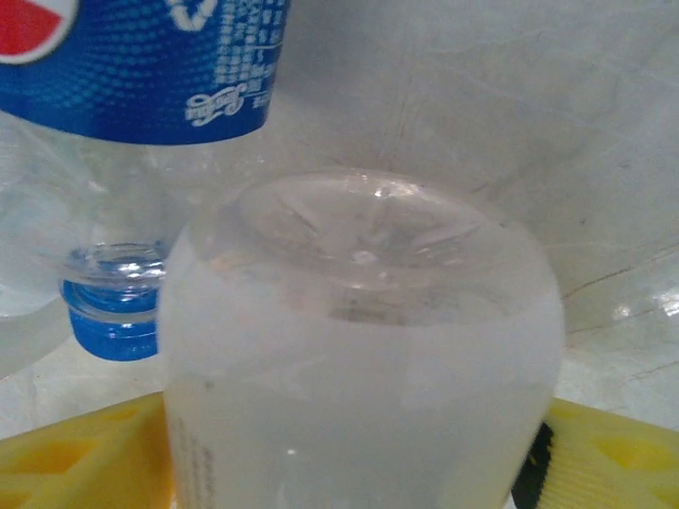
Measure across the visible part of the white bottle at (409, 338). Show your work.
Real size ≈ 10.0 cm
Edge pixels: (160, 338), (563, 338)
Size in pixels = 563 - 160 = 403 px
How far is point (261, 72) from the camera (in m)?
0.07
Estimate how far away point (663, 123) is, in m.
0.08
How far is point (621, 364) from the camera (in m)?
0.10
